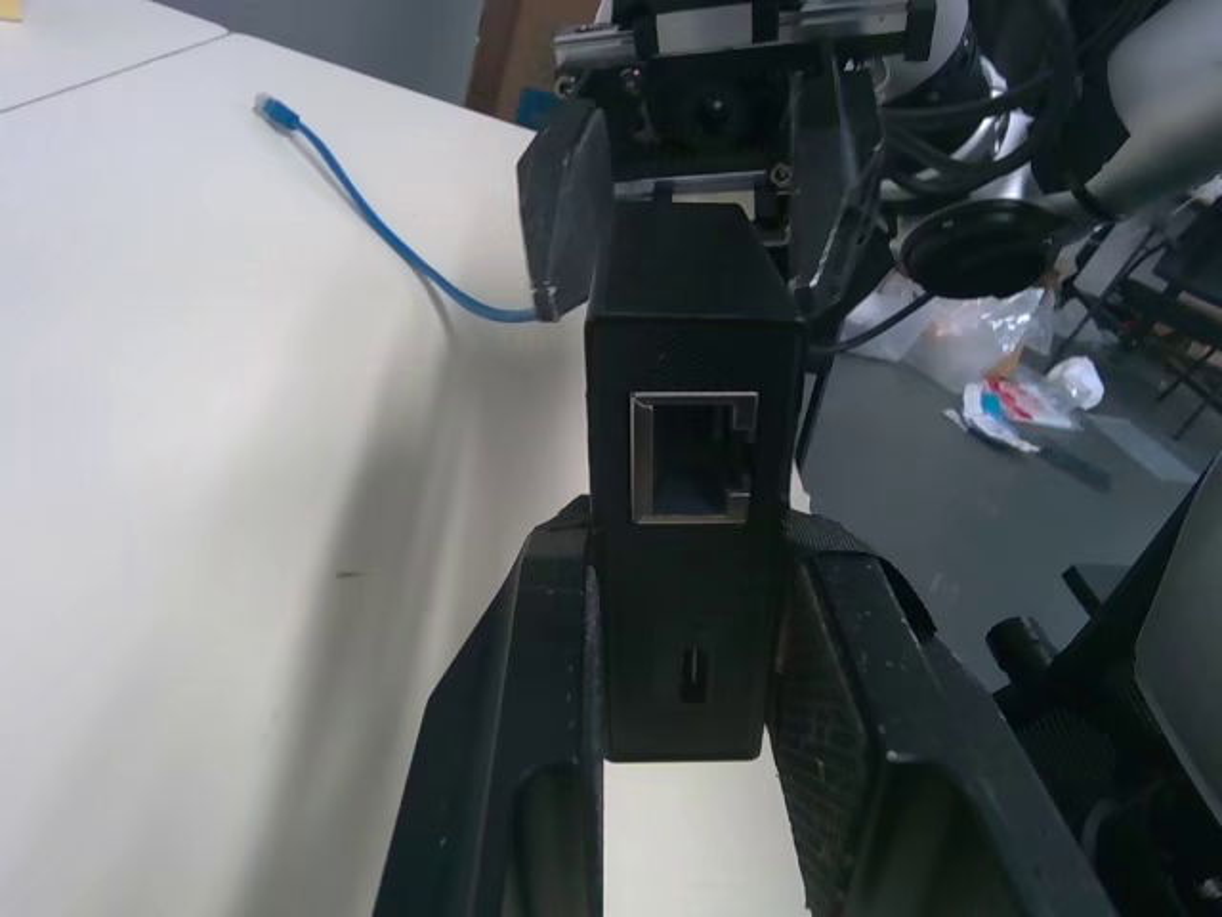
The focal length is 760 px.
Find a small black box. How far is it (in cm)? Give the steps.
Pixel: (694, 329)
Edge pixels: (592, 481), (789, 481)
Size in the image = 789 - 592 = 197 px
Real size ≈ 2.1 cm
Depth = focal length * real size / size in the image = 760 * 2.1 / 197 = 8.1 cm
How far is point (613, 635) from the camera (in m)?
0.087
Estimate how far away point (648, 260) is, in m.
0.090
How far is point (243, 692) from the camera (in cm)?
17.2
